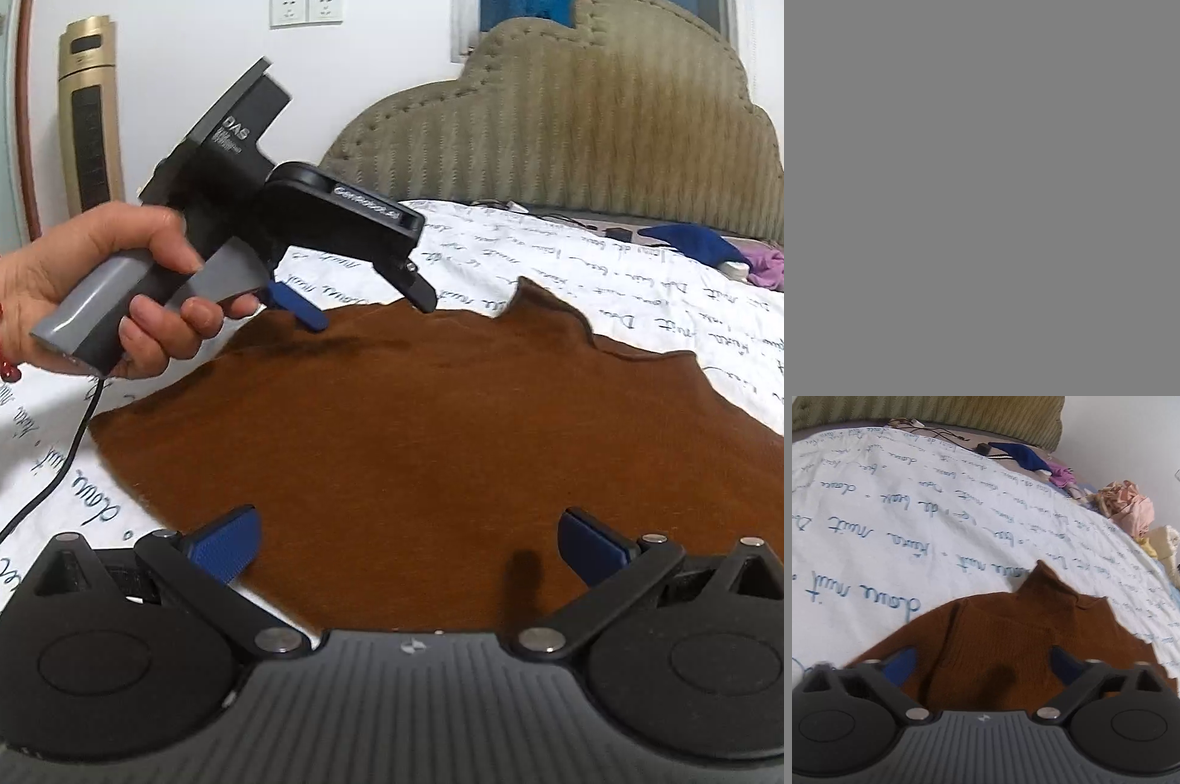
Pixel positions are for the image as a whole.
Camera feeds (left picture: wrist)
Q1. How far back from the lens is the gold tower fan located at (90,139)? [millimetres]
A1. Somewhere near 625 millimetres.

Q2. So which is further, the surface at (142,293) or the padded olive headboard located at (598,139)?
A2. Probably the padded olive headboard located at (598,139).

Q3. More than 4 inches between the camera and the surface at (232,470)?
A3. yes

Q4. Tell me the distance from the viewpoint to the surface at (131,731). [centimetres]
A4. Its depth is about 3.3 centimetres.

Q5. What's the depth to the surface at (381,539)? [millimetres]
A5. Somewhere near 175 millimetres.

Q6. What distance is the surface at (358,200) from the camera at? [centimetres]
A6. 20.9 centimetres or so.

